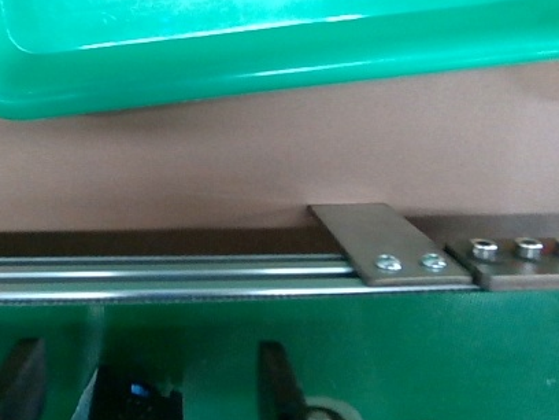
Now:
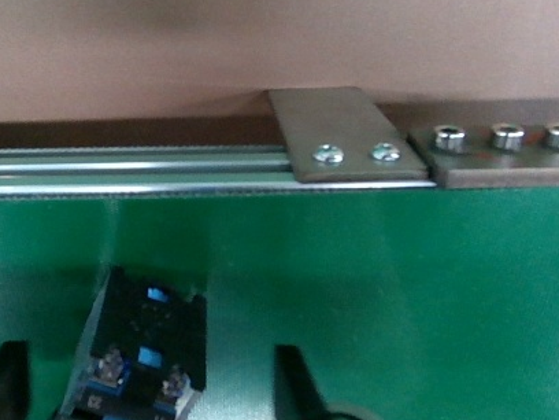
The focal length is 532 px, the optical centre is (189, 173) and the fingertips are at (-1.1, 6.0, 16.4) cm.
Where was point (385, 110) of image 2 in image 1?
[415, 223]
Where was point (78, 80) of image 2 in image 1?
[144, 195]
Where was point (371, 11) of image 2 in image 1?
[395, 142]
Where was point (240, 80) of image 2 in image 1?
[284, 196]
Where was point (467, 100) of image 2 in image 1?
[475, 214]
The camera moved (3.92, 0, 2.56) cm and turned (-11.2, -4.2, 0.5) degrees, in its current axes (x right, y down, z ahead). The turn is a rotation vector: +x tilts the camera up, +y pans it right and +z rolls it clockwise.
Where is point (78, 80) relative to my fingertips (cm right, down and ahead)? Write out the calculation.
In image 1: (144, 195)
Lens distortion: small
With the camera's turn undone = (144, 195) rotated by (11.2, 4.2, -0.5) degrees = (183, 91)
Shift in x = 183 − 78 = 105 px
Pixels from centre = 183 − 189 = -6 px
Depth = (focal length × move right − pixels from centre × move ahead) ÷ shift = (532 × 3.92 − (-6) × 2.56) ÷ 105 = (2085.44 − (-15.36)) ÷ 105 = 2100.8 ÷ 105 = 20.0 cm
Right of the camera = (x − centre x) × depth ÷ focal length = (78 − 189) × 20.0 ÷ 532 = -4.2 cm
Down from the camera = (y − centre y) × depth ÷ focal length = (80 − 173) × 20.0 ÷ 532 = -3.5 cm
Offset = (right, down, depth) − fingertips = (-4.2, -3.5, 20.0) − (-1.1, 6.0, 16.4) = (-3.1, -9.5, 3.6) cm
Between the fingers? no
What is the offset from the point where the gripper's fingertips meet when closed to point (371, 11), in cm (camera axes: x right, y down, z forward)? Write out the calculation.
In image 1: (395, 142)
Lens distortion: small
With the camera's turn undone = (395, 142) rotated by (11.2, 4.2, -0.5) degrees = (448, 30)
Shift in x = 448 − 371 = 77 px
Pixels from centre = 448 − 189 = 259 px
Depth = (focal length × move right − pixels from centre × move ahead) ÷ shift = (532 × 3.92 − 259 × 2.56) ÷ 77 = (2085.44 − 663.04) ÷ 77 = 1422.4 ÷ 77 = 18.5 cm
Right of the camera = (x − centre x) × depth ÷ focal length = (371 − 189) × 18.5 ÷ 532 = 6.3 cm
Down from the camera = (y − centre y) × depth ÷ focal length = (11 − 173) × 18.5 ÷ 532 = -5.6 cm
Offset = (right, down, depth) − fingertips = (6.3, -5.6, 18.5) − (-1.1, 6.0, 16.4) = (7.4, -11.6, 2.1) cm
Between the fingers? no
